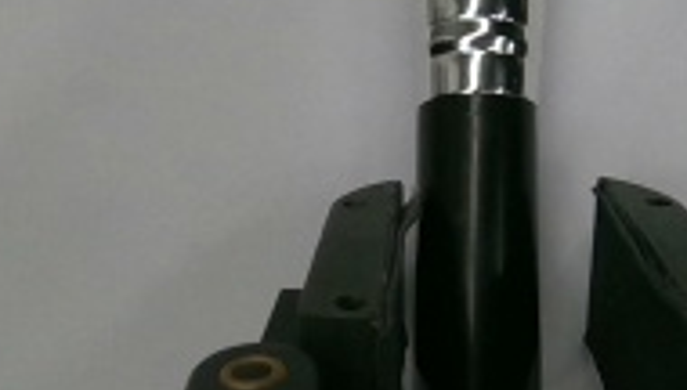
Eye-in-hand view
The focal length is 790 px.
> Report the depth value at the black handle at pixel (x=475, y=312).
3.4 in.
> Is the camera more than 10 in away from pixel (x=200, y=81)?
No.
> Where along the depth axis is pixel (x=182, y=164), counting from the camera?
4.8 in.
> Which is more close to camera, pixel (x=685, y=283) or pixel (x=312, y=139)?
Pixel (x=685, y=283).
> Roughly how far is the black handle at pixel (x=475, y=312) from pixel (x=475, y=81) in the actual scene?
1.0 in.
